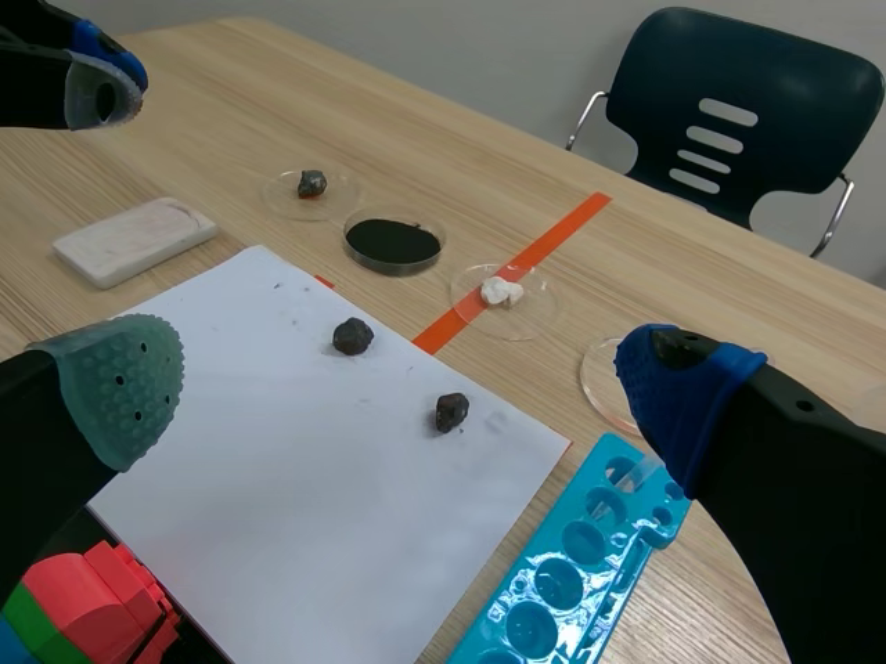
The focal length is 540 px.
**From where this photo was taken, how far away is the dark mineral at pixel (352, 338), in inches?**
14.7

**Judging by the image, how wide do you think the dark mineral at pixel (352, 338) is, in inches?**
1.0

